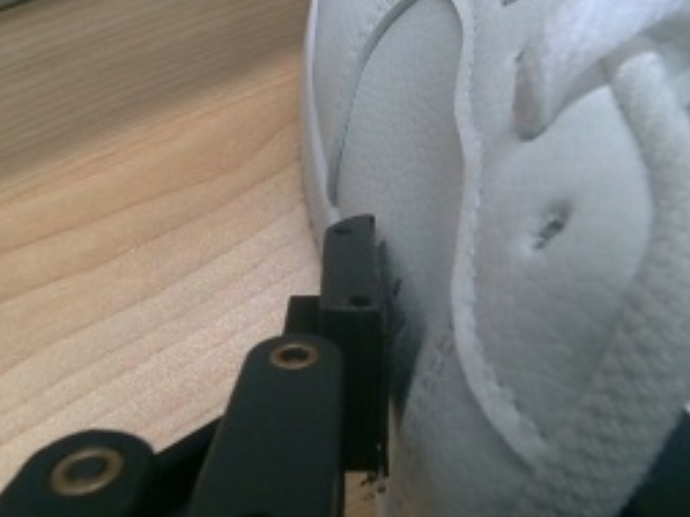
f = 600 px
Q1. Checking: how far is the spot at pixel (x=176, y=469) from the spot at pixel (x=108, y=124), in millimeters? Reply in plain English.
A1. distance from the spot at pixel (x=176, y=469) to the spot at pixel (x=108, y=124) is roughly 124 millimeters

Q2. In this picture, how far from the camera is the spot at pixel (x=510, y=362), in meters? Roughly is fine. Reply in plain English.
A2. The distance between the lens and the spot at pixel (x=510, y=362) is 0.06 meters.

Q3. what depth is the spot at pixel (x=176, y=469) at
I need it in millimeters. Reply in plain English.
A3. The spot at pixel (x=176, y=469) has a depth from the camera of 71 millimeters.

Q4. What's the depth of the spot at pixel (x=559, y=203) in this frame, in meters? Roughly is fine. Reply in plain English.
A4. The range from the camera to the spot at pixel (x=559, y=203) is 0.06 meters.

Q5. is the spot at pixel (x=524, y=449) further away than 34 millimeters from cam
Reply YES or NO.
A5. YES.

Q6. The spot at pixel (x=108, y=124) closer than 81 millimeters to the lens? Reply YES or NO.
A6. NO.

